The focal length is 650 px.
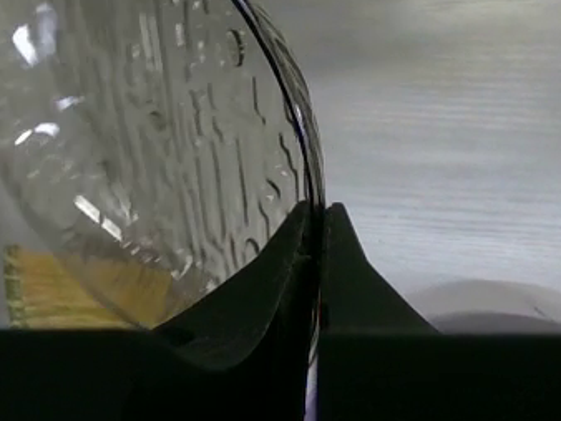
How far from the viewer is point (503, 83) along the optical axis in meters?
0.225

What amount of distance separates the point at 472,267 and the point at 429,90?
2.97 inches

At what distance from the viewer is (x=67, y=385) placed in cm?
3.5

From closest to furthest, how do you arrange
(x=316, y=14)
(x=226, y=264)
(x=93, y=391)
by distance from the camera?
(x=93, y=391), (x=226, y=264), (x=316, y=14)

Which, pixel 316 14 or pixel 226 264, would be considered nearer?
pixel 226 264

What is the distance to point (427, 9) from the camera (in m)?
0.229

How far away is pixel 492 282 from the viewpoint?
0.856ft

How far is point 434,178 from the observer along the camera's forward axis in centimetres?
25.6

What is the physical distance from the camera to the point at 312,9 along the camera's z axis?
0.256 m

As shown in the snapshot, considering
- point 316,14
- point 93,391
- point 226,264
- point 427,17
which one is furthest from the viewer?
point 316,14

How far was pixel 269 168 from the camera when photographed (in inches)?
6.14

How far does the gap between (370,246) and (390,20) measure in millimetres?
100

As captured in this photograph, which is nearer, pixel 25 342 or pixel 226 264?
pixel 25 342

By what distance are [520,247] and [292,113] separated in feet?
0.460

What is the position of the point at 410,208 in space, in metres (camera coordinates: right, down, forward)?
(0.054, -0.001, 0.268)

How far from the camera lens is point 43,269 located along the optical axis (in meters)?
0.391

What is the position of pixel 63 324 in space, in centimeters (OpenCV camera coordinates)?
(-12.7, 6.6, 40.9)

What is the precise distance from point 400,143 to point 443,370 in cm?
23.1

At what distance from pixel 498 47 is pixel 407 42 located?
0.035m

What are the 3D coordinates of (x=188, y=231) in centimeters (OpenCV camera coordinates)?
(-2.4, 0.5, 17.8)

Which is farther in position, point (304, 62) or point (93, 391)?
point (304, 62)

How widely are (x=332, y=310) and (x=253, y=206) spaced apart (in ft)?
0.264

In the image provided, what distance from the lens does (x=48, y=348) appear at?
3.6 centimetres
